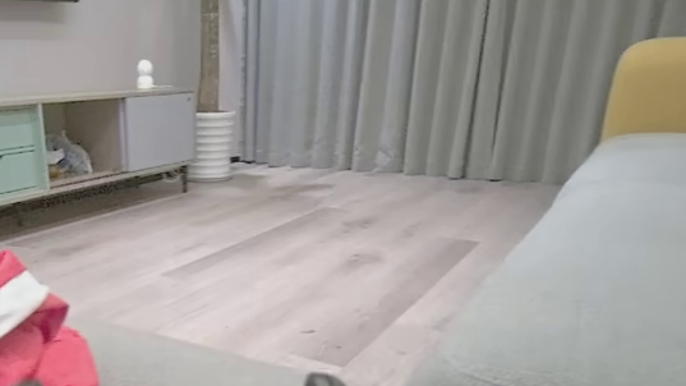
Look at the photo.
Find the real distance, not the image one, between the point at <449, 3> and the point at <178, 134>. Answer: 1.59 m
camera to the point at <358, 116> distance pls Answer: 4.03 m
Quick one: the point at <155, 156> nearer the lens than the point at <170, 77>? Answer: Yep
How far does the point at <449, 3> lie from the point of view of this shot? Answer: 3.80 m
